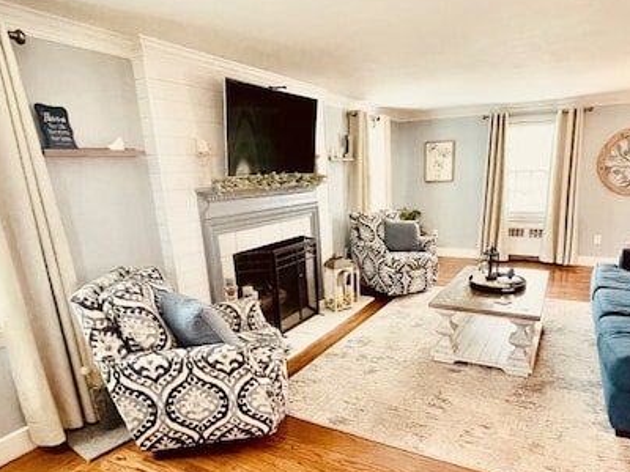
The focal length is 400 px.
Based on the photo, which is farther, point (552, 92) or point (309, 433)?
point (552, 92)

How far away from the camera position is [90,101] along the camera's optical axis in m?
2.70

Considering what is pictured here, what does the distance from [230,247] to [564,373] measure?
272cm

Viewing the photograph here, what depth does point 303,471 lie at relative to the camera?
1.90 m

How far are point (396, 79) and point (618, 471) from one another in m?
3.58

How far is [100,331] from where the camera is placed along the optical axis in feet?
6.91

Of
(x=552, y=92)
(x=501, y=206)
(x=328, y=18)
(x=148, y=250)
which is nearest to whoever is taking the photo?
(x=328, y=18)

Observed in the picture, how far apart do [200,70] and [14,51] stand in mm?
1107

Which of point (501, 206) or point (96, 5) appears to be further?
point (501, 206)

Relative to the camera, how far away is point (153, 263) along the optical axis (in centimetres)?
302

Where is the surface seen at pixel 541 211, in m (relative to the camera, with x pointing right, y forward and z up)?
(3.41, 5.68, 0.35)

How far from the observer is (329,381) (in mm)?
2740

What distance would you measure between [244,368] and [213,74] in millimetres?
2286

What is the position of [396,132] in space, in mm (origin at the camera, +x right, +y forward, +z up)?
(1354, 6508, 1620)

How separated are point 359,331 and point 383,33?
2356mm

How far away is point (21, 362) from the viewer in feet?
7.33

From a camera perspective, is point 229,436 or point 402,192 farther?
point 402,192

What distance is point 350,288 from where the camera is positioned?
435 centimetres

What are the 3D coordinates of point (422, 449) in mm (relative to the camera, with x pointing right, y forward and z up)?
(579, 1954, -1138)

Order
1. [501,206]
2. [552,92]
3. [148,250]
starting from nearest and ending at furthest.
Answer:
1. [148,250]
2. [552,92]
3. [501,206]

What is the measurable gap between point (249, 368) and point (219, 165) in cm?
184

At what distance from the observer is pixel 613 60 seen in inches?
129

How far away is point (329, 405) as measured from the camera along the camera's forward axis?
96.7 inches
